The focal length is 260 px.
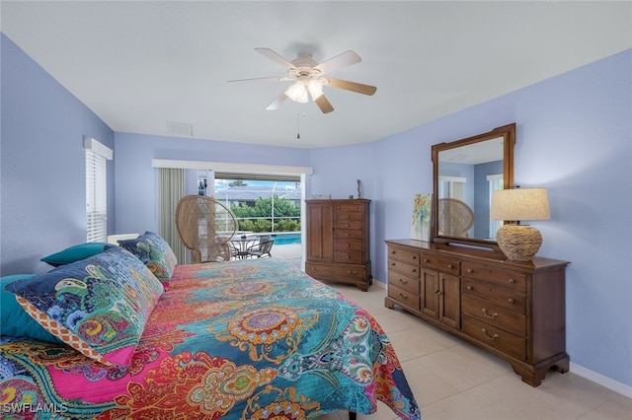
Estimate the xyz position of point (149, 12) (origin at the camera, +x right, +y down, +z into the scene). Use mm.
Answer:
(-954, -1135, 1519)

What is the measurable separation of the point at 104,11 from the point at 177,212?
9.03ft

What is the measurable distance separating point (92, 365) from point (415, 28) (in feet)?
7.94

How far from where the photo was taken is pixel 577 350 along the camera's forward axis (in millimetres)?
2146

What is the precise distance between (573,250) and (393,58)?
2.13 metres

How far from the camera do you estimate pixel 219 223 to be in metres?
4.51

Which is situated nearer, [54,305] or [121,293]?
[54,305]

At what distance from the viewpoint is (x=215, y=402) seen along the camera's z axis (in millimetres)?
1173

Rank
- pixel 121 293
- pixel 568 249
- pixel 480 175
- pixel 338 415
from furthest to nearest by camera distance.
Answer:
1. pixel 480 175
2. pixel 568 249
3. pixel 338 415
4. pixel 121 293

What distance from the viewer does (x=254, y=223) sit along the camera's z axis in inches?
373

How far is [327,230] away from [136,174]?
3053 millimetres

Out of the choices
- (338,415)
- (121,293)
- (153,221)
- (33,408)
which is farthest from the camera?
(153,221)

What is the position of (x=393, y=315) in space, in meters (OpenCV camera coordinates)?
(0.96, 1.31, 3.27)

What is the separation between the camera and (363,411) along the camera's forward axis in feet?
4.59

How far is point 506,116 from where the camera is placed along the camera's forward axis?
266cm

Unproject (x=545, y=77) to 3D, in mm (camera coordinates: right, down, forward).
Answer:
(1988, -1150, 2295)

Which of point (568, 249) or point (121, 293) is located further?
point (568, 249)

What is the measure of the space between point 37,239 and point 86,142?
1.28 m

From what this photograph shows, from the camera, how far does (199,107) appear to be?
301 centimetres

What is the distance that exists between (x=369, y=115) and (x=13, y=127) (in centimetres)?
313

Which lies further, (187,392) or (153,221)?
(153,221)

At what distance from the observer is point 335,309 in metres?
1.58

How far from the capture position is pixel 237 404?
1206mm
